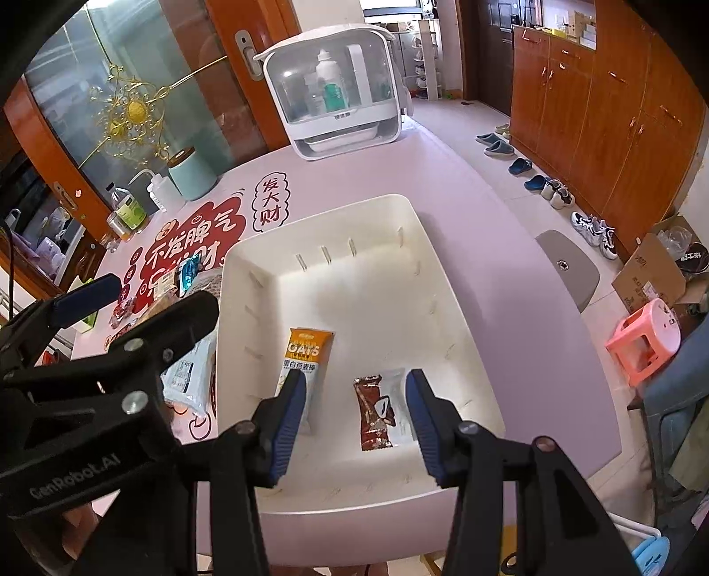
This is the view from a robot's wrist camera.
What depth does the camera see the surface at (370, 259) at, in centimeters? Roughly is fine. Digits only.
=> 38
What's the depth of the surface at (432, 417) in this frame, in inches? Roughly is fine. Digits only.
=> 3
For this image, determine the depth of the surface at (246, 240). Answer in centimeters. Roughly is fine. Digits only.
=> 33
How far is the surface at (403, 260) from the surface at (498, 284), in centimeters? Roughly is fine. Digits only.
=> 13
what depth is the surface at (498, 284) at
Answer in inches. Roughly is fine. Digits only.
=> 13
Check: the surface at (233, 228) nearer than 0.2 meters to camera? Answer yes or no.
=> No.
